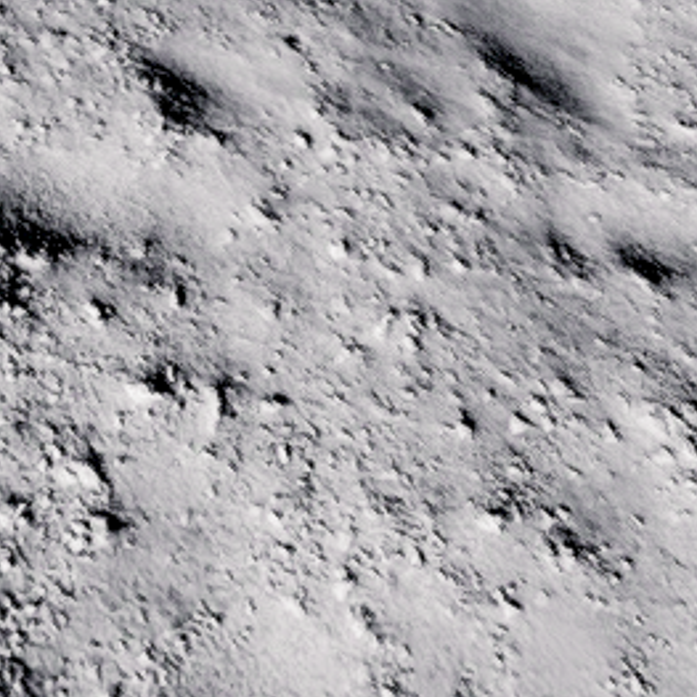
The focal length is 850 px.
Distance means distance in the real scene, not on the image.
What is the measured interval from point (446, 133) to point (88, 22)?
191 centimetres

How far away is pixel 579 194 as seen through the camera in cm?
418

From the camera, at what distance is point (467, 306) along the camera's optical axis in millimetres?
3663

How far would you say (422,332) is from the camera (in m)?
3.54

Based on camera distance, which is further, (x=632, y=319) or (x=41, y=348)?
(x=632, y=319)

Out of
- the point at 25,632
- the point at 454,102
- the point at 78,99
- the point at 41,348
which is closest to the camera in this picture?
the point at 25,632

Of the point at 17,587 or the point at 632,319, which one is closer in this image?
the point at 17,587

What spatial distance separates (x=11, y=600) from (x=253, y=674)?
2.57 feet

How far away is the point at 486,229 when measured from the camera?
393cm

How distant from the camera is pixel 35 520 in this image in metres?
2.86

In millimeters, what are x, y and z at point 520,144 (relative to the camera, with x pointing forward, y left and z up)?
(4296, -876, 1067)

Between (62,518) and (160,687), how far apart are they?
2.02 feet

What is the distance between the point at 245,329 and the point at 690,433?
1.83 metres

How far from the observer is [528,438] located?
11.1ft

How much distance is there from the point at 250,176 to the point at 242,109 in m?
0.44

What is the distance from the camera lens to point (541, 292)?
150 inches

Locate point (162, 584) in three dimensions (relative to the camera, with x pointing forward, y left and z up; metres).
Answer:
(2.85, 0.61, -0.74)

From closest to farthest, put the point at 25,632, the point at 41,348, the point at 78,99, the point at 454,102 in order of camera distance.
the point at 25,632 < the point at 41,348 < the point at 78,99 < the point at 454,102

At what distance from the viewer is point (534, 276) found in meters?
3.84

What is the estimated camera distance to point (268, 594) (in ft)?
9.52

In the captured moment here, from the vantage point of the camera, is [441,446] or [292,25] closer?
[441,446]

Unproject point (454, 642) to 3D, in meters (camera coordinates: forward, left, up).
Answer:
(2.95, -0.33, -0.92)

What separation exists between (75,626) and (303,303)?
4.70 feet
